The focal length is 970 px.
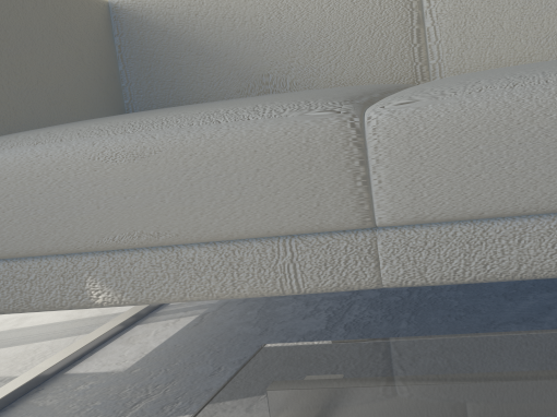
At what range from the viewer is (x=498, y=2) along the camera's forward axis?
1.57 m

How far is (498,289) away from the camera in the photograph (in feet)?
5.45

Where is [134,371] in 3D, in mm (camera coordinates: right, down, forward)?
(-215, 245, 1453)

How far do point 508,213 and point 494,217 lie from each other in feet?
0.05

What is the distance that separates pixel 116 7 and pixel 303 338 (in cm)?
71

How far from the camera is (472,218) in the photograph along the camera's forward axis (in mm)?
1041

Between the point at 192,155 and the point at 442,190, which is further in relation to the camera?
the point at 192,155

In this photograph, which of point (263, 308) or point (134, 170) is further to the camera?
point (263, 308)

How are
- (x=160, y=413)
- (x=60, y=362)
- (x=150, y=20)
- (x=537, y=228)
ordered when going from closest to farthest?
1. (x=537, y=228)
2. (x=160, y=413)
3. (x=60, y=362)
4. (x=150, y=20)

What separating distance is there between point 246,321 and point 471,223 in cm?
70

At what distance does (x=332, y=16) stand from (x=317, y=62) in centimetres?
8

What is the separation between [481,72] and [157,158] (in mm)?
418

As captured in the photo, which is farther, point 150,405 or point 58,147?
point 150,405

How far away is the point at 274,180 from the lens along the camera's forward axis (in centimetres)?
109

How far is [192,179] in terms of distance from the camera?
1.12m

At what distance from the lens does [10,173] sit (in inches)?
46.6

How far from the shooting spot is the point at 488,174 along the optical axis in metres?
1.02

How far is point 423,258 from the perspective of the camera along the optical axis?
1.07 metres

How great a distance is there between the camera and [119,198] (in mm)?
1146

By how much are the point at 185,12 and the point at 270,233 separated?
740 mm

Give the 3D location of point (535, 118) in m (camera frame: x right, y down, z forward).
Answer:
(0.27, -0.09, 1.00)

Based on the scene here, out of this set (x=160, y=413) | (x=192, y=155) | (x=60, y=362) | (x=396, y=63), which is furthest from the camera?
(x=396, y=63)

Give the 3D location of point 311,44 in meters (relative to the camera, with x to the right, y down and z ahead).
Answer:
(0.06, -0.28, 1.67)
